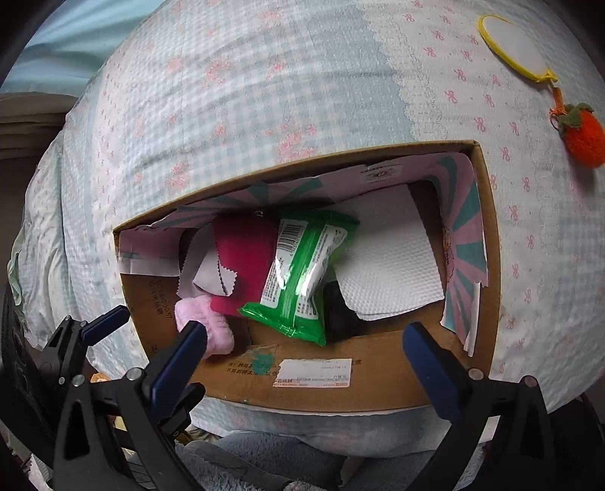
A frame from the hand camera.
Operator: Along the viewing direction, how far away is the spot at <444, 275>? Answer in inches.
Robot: 7.3 in
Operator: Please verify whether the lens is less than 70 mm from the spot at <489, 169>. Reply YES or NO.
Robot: NO
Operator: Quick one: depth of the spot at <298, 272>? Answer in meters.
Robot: 0.175 m
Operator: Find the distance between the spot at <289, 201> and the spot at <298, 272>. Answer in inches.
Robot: 2.4 in
